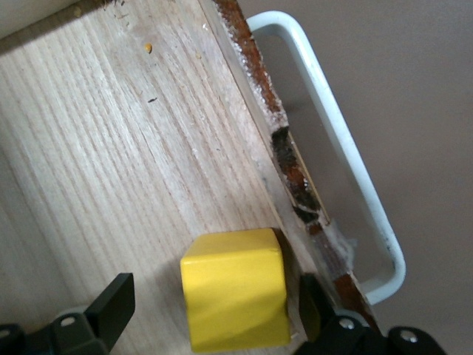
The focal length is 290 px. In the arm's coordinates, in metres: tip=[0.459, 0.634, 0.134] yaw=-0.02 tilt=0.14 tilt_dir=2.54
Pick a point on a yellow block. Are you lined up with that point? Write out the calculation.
Yellow block: at (232, 271)
Spot straight below the gripper: (219, 282)
Error right in the picture ≈ 0.011 m
Error up in the picture ≈ 0.017 m
Picture right, in the arm's axes = (cos(yaw), sin(yaw)) = (cos(-0.02), sin(-0.02)) = (1.000, -0.020)
Picture up, in the arm's axes = (-sin(yaw), cos(yaw)) = (0.020, 1.000)
Move = error right × picture right + error up × picture up = 0.011 × (1.000, -0.020) + 0.017 × (0.020, 1.000) = (0.011, 0.017) m
Goal = tip + move = (0.459, 0.634) + (0.011, 0.017) = (0.470, 0.651) m
Length of the move = √(0.011² + 0.017²) = 0.02025 m
Lined up (within 0.02 m)? 0.02025 ≥ 0.02, so no
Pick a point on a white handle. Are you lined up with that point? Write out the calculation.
White handle: at (278, 24)
Spot straight below the gripper: (219, 282)
Error right in the picture ≈ 0.033 m
Error up in the picture ≈ 0.141 m
Picture right, in the arm's axes = (cos(yaw), sin(yaw)) = (cos(-0.02), sin(-0.02)) = (1.000, -0.020)
Picture up, in the arm's axes = (-sin(yaw), cos(yaw)) = (0.020, 1.000)
Move = error right × picture right + error up × picture up = 0.033 × (1.000, -0.020) + 0.141 × (0.020, 1.000) = (0.036, 0.140) m
Goal = tip + move = (0.459, 0.634) + (0.036, 0.140) = (0.495, 0.774) m
Length of the move = √(0.036² + 0.140²) = 0.145 m
Lined up (within 0.02 m)? 0.145 ≥ 0.02, so no
